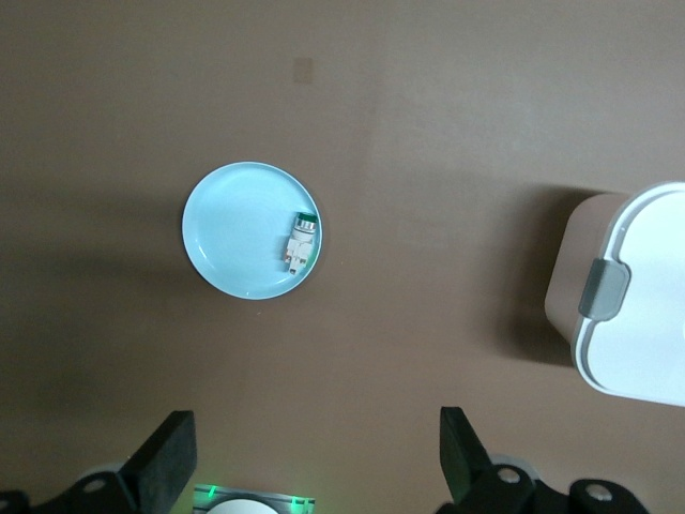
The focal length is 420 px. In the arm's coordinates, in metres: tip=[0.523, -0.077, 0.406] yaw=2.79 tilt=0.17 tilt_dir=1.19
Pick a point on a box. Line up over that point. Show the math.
Box: at (641, 300)
Where the gripper would land: (339, 227)
Gap right in the image ≈ 0.319 m
Gap up in the image ≈ -0.054 m
Image right, in the arm's axes = (cos(yaw), sin(yaw)) = (cos(2.79), sin(2.79)) = (-0.939, 0.344)
Image up, in the arm's axes = (-sin(yaw), cos(yaw)) = (-0.344, -0.939)
Move = gap right · image right + gap up · image up = 0.319 · (-0.939, 0.344) + (-0.054) · (-0.344, -0.939) = (-0.281, 0.160) m
Goal = tip + move = (0.523, -0.077) + (-0.281, 0.160) = (0.242, 0.083) m
Length of the move = √((-0.281)² + 0.160²) = 0.323 m
Lined up to begin with (within 0.02 m)? 0.323 ≥ 0.02, so no
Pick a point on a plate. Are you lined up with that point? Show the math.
Plate: at (231, 231)
Where the gripper would land: (339, 227)
Gap right in the image ≈ -0.146 m
Gap up in the image ≈ -0.002 m
Image right, in the arm's axes = (cos(yaw), sin(yaw)) = (cos(2.79), sin(2.79)) = (-0.939, 0.344)
Image up, in the arm's axes = (-sin(yaw), cos(yaw)) = (-0.344, -0.939)
Move = gap right · image right + gap up · image up = -0.146 · (-0.939, 0.344) + (-0.002) · (-0.344, -0.939) = (0.138, -0.048) m
Goal = tip + move = (0.523, -0.077) + (0.138, -0.048) = (0.661, -0.125) m
Length of the move = √(0.138² + (-0.048)²) = 0.146 m
Lined up (within 0.02 m)? 0.146 ≥ 0.02, so no
